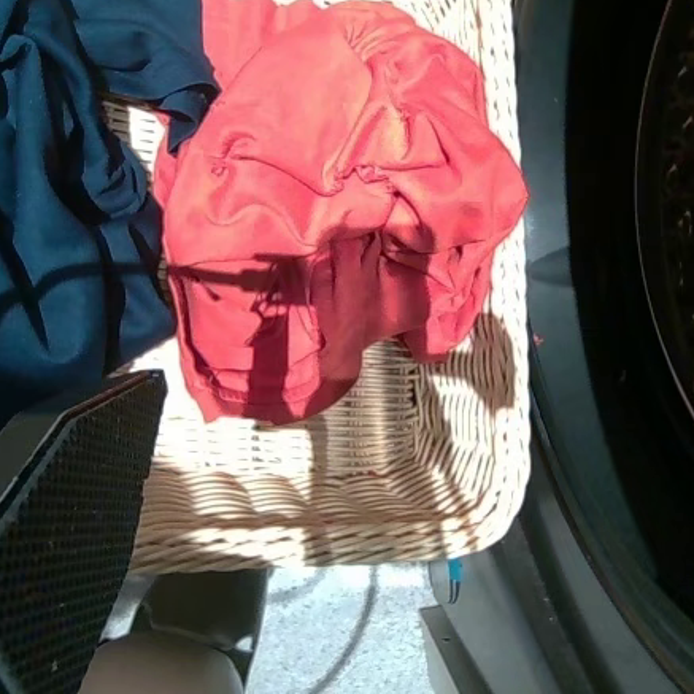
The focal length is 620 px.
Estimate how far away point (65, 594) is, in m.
0.075
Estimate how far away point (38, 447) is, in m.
0.074
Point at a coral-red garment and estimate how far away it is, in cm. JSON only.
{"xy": [334, 202], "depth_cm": 25.9}
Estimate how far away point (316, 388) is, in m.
0.294
